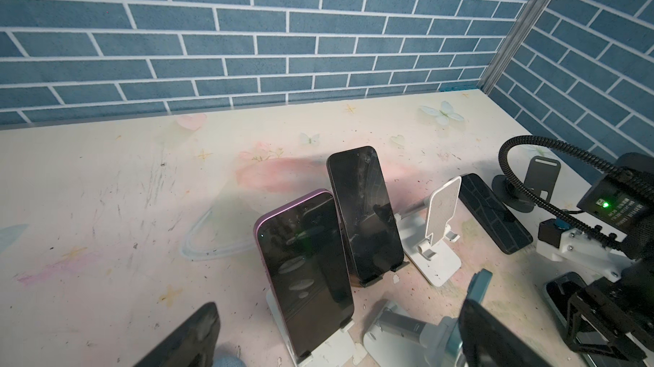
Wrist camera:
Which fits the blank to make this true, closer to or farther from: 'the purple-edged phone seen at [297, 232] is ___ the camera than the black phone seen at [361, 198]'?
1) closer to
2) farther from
1
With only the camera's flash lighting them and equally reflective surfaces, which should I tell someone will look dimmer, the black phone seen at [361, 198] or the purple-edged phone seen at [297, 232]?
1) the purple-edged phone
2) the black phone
2
